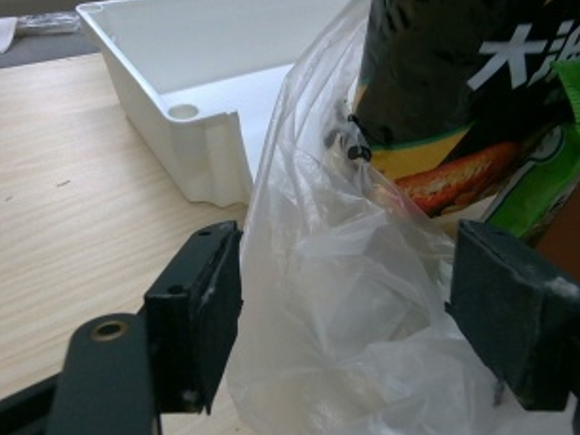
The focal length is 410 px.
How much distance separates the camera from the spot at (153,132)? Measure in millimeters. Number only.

275

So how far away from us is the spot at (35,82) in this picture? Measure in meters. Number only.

0.39

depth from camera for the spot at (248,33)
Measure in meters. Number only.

0.40

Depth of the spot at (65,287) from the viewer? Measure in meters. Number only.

0.23

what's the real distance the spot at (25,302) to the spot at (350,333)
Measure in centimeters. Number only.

17

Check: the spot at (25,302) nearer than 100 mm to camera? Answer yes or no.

No.

